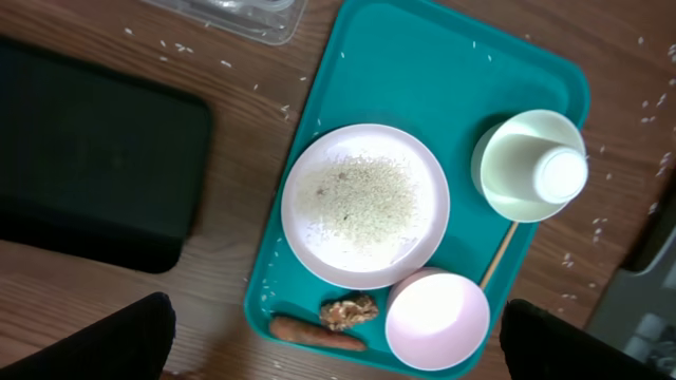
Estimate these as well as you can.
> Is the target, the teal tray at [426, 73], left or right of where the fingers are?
right
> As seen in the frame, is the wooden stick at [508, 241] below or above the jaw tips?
above
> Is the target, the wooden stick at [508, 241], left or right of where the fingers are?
right
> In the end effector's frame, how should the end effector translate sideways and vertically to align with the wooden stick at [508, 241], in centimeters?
right 20.9, down 16.8
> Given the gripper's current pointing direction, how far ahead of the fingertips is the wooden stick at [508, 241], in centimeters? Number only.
28.0
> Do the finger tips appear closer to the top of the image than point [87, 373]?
yes
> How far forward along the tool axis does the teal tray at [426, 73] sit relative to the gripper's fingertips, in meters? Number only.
0.327
